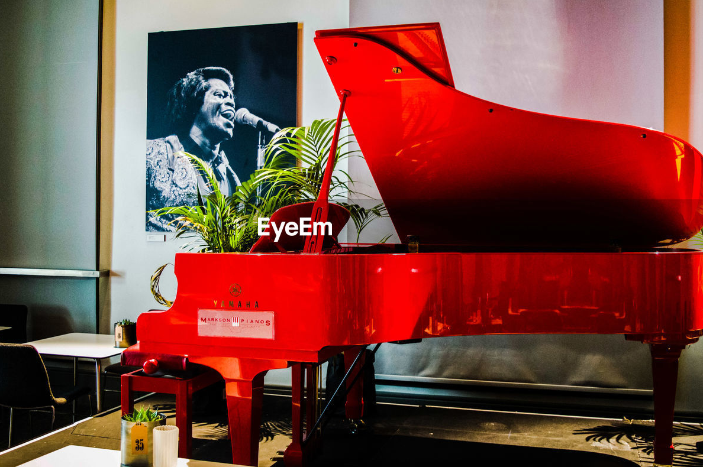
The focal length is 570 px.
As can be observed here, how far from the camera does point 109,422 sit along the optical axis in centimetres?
344

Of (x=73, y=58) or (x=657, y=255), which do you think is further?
(x=73, y=58)

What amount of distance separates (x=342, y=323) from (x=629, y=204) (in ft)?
5.01

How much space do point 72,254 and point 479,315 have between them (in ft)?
12.2

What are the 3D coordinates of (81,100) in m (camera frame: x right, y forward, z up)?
(-2.22, 4.68, 1.10)

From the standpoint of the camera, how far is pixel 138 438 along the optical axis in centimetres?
140

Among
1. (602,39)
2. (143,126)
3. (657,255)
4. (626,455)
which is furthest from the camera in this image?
(143,126)

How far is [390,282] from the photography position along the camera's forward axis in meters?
1.99

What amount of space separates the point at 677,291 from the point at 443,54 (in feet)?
4.48

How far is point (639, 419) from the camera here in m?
3.60

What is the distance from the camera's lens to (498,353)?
3.93 m

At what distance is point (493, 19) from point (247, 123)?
194 centimetres

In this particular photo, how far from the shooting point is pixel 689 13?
3728 millimetres

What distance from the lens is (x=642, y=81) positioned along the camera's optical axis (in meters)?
3.73

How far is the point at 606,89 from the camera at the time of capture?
3.79m

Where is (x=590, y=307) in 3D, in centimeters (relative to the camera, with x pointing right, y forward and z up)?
(95, 226, -29)

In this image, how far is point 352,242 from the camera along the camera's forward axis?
13.6ft

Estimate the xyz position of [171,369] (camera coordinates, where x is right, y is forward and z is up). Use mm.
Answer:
(-833, 2647, -631)

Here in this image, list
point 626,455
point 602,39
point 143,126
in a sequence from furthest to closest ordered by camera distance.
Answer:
point 143,126 → point 602,39 → point 626,455

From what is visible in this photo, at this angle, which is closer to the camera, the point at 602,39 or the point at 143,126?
the point at 602,39

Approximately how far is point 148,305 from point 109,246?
60 cm

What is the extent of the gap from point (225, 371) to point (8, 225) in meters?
3.79
